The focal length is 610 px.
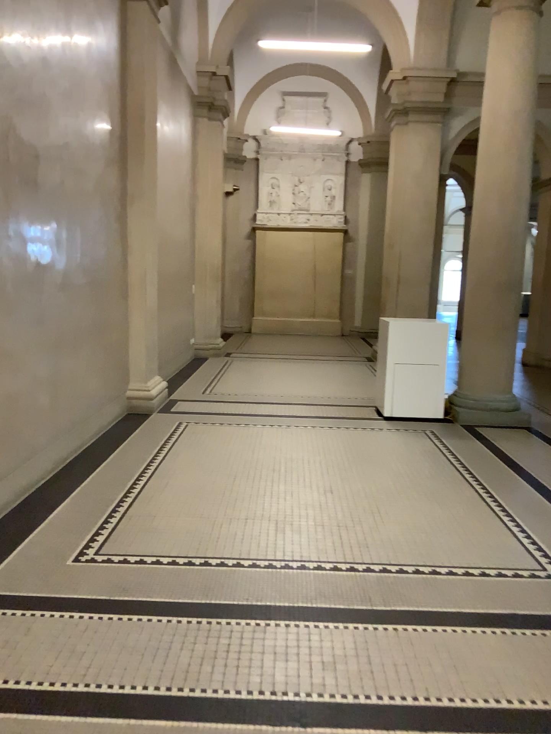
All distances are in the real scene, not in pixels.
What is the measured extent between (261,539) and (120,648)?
1102mm

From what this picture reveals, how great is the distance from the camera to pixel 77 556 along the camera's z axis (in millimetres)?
3000

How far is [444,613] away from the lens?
2576mm

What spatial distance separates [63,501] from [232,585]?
146 cm

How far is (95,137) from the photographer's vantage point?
4.73 meters

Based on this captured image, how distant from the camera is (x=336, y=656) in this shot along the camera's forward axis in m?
2.27

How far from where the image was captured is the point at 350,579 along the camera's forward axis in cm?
284

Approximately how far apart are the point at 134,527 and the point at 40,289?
5.45 ft

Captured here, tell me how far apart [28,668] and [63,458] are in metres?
2.43

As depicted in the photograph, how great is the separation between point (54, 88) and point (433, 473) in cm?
371

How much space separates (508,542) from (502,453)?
1.76 metres

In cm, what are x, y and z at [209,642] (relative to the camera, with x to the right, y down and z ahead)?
(-26, 106, 232)

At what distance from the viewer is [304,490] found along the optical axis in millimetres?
3998

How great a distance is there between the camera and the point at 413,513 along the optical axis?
366 centimetres

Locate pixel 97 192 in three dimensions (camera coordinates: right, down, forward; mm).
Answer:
(-1449, -1398, 4902)

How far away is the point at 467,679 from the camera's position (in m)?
2.16

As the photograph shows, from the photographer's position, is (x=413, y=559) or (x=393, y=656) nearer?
(x=393, y=656)

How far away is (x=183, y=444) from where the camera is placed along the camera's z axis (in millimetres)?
4930

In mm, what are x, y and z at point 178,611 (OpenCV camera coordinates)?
(-413, 1029, 2533)
